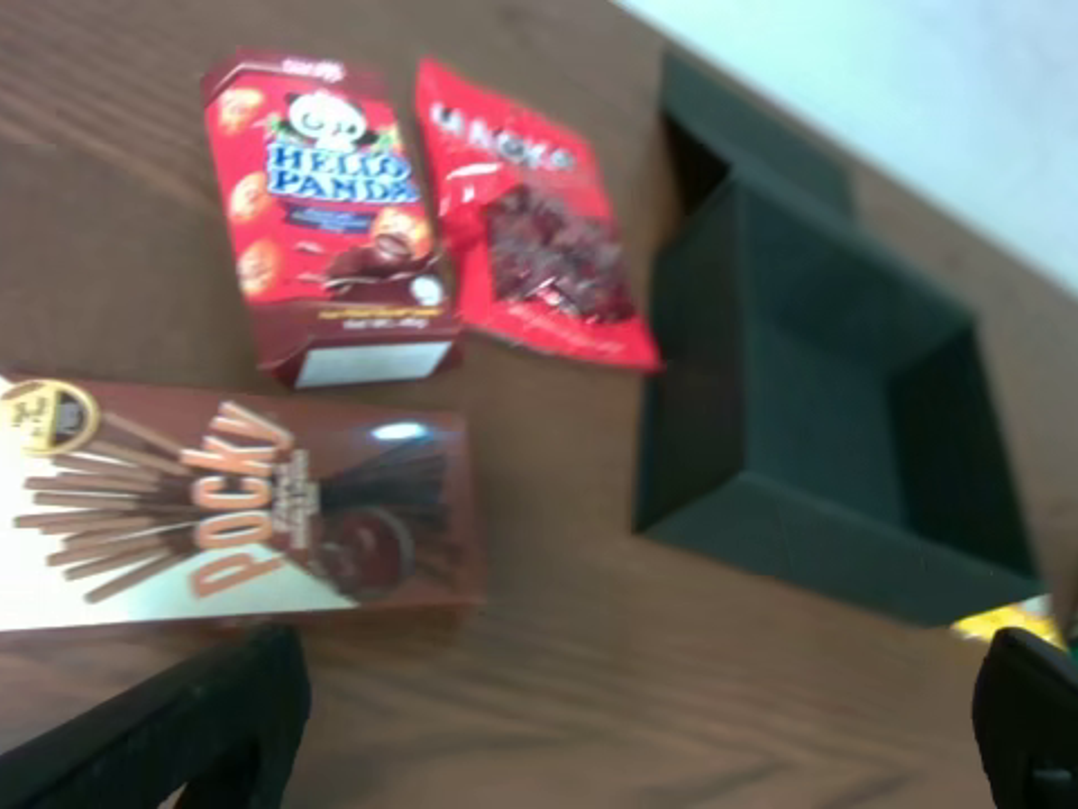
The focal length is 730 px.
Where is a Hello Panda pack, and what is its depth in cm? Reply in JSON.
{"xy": [329, 228], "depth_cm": 27.8}
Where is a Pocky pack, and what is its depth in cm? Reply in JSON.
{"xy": [165, 504], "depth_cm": 22.0}
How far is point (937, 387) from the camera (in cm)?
47.0
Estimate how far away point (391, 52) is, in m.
0.403
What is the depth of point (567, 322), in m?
0.338
